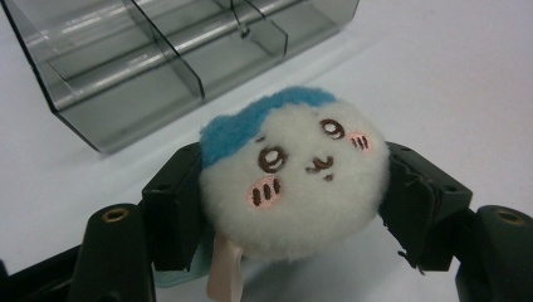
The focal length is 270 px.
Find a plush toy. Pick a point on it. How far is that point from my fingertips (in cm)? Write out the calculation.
Where the fingertips would meet: at (289, 169), depth ~ 11.4 cm
Plush toy: at (294, 174), depth ~ 6.5 cm
Forward = object depth - fingertip depth = 6.5 - 11.4 = -4.9 cm
Right of the fingertips ~ -0.3 cm
Down from the fingertips ~ -0.2 cm
Straight-line distance = sqrt(forward**2 + right**2 + down**2) = sqrt((-4.9)**2 + (-0.3)**2 + (-0.2)**2) = 4.9 cm
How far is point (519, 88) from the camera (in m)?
0.176
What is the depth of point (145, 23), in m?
0.175
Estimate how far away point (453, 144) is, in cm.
15.4
